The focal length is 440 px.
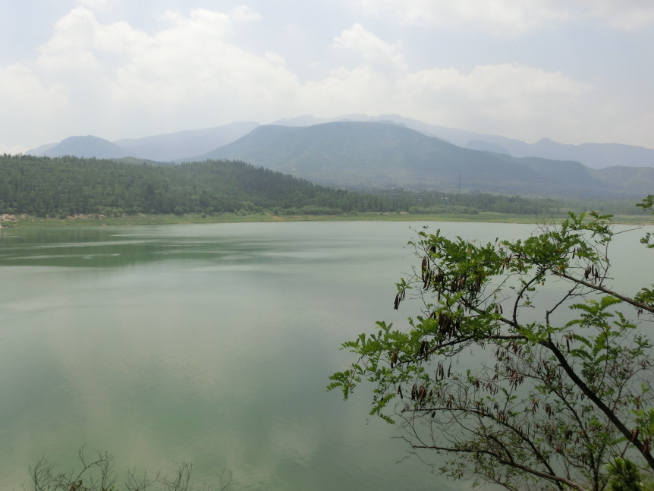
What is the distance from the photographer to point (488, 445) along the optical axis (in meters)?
4.25

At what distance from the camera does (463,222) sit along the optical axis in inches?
3082

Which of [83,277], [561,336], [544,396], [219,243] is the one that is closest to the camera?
[544,396]

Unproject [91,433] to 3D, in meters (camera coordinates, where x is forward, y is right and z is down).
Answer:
(8.11, -4.30, 3.44)

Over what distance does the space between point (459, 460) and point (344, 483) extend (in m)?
1.98

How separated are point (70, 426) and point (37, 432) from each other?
1.73ft

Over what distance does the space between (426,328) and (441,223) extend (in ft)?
245

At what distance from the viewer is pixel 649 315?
13.1 m

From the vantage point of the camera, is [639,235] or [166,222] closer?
[639,235]

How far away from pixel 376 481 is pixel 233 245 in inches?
1450

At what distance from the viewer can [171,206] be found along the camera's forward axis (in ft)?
263

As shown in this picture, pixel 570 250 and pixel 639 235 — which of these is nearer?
pixel 570 250

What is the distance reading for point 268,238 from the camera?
49739mm

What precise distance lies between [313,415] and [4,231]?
57.6 m

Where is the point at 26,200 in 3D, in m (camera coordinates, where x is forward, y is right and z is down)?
(63.65, -42.83, -6.34)

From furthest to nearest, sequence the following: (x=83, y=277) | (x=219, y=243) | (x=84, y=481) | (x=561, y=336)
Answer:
(x=219, y=243) > (x=83, y=277) > (x=561, y=336) > (x=84, y=481)

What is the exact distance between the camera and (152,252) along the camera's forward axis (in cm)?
3546

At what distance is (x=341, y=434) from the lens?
8.09 meters

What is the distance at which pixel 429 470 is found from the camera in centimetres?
704

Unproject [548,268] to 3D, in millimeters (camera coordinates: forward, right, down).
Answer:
(3560, 1794, 186)

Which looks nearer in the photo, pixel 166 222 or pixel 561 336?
pixel 561 336

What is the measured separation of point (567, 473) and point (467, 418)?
450 cm

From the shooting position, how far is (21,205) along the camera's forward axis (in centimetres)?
6302
